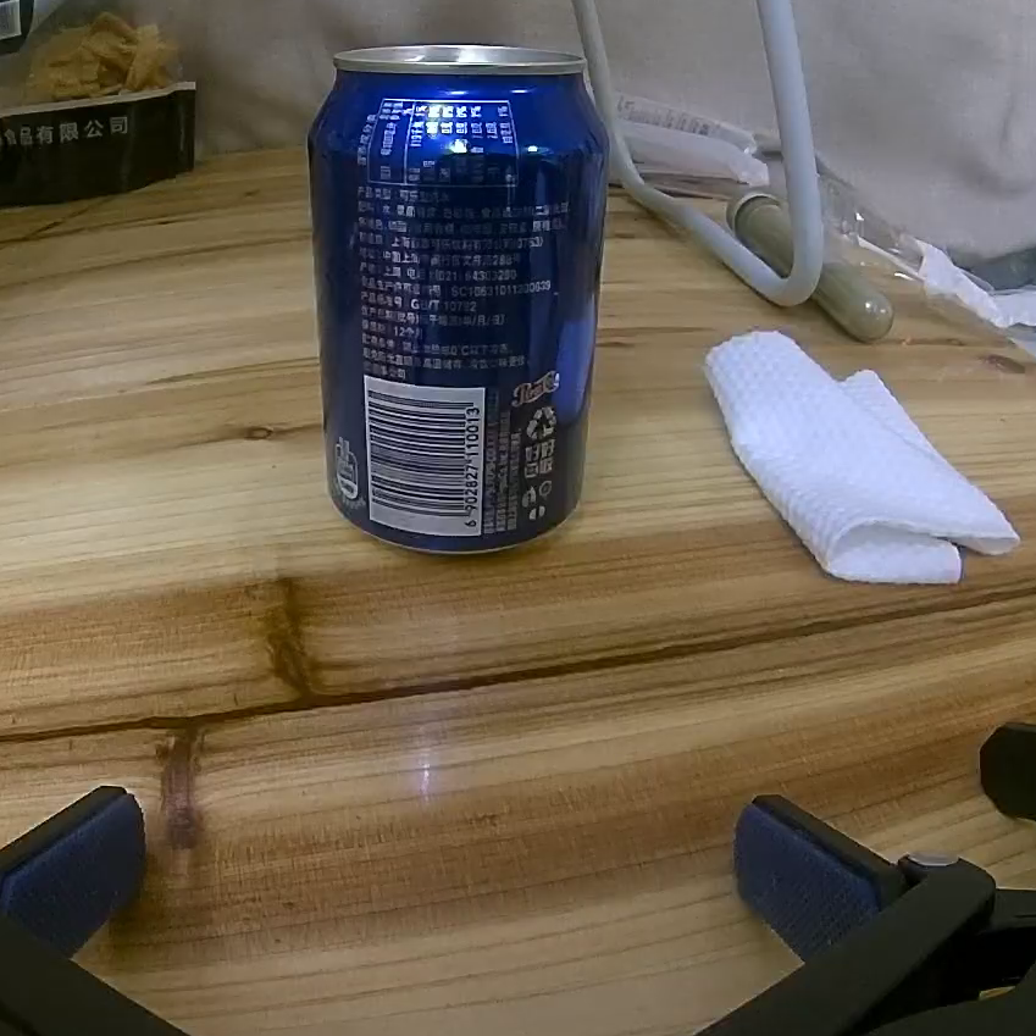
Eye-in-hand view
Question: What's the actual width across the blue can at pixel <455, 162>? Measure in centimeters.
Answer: About 5.9 cm.

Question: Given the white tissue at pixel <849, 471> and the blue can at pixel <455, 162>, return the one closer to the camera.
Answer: The blue can is closest.

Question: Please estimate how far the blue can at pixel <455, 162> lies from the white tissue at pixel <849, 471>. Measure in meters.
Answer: Straight line: 0.135 m.

